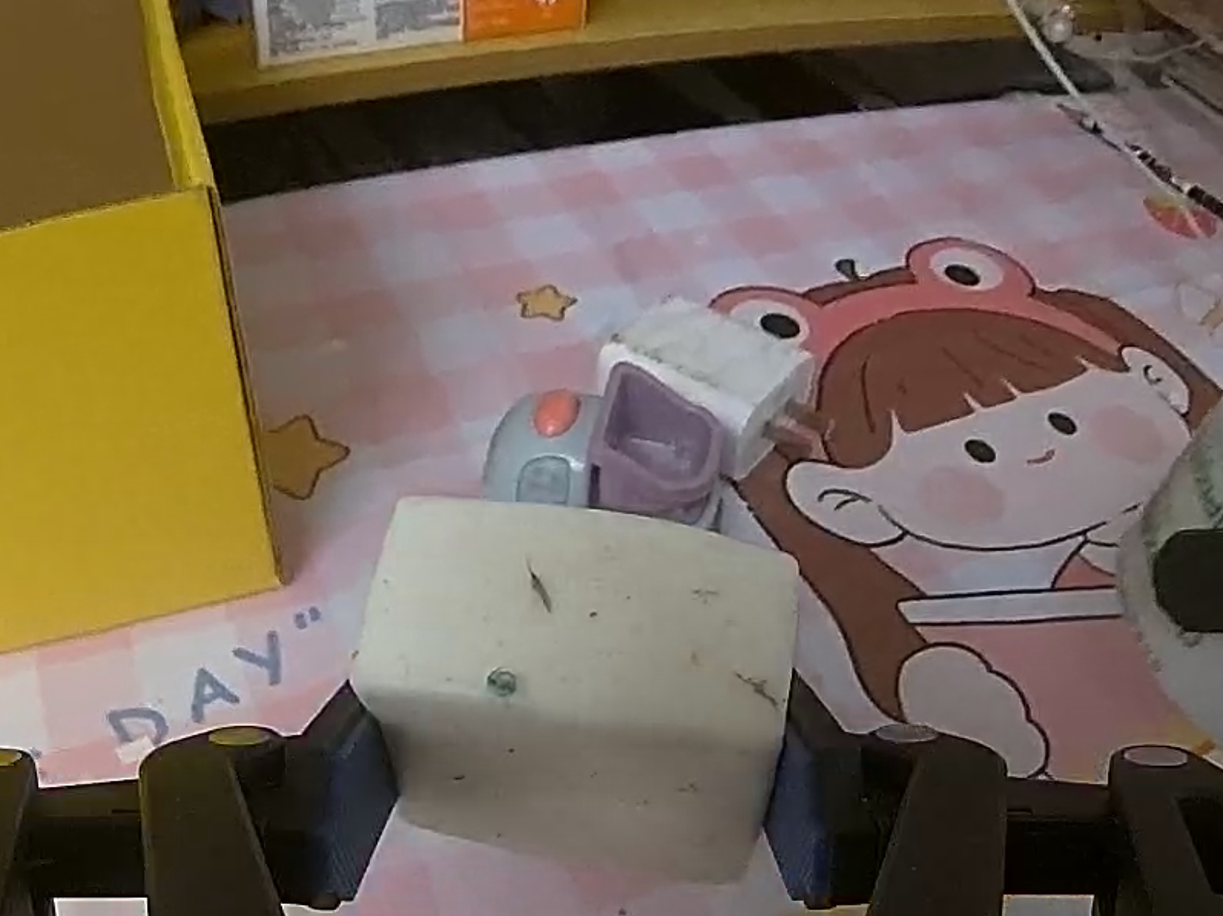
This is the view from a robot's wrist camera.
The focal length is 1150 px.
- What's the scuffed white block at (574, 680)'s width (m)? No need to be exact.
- About 0.05 m.
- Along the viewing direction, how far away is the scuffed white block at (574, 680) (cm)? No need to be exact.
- About 12 cm.
